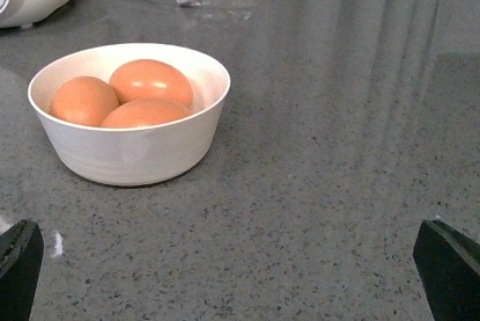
### which one is more distant the bowl near <144, 155> or the top egg near <144, 78>
Of the bowl near <144, 155> and the top egg near <144, 78>, the more remote from the camera is the top egg.

### How wide is the bowl near <144, 155>, for grasping purposes?
The estimated width of the bowl near <144, 155> is 9.6 centimeters.

